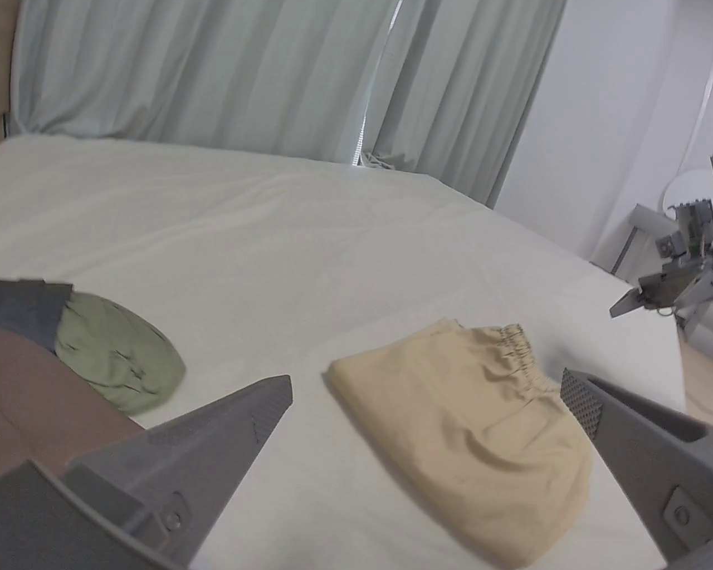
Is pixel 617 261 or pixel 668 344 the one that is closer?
pixel 668 344

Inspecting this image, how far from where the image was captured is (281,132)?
1.11 meters

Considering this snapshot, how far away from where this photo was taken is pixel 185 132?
0.92 m

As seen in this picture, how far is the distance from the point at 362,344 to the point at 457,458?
0.582 ft

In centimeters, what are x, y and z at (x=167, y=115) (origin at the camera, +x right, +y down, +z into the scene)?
(-71.2, -56.3, 86.2)

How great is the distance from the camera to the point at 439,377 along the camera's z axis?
0.30 meters

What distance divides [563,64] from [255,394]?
252.5 centimetres

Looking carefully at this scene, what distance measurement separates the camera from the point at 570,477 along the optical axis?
198mm

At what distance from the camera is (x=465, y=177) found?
70.34 inches

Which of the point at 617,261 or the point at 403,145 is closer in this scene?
the point at 403,145

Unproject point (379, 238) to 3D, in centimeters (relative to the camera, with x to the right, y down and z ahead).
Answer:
(5.0, -10.5, 64.9)

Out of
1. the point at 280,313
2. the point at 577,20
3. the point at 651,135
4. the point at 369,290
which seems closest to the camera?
the point at 280,313

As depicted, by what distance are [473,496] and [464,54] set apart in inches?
72.39

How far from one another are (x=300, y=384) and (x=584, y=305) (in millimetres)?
682

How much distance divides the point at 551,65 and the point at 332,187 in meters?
2.01

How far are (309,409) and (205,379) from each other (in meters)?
0.10

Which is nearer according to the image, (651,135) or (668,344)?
(668,344)

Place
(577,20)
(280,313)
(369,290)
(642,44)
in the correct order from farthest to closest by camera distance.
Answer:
(577,20)
(642,44)
(369,290)
(280,313)

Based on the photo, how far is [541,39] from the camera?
1297 mm

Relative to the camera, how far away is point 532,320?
484mm

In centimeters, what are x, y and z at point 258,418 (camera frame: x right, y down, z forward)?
(-3.1, 4.1, 8.7)

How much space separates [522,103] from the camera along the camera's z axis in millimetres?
1585

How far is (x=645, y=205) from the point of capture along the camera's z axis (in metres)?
1.54
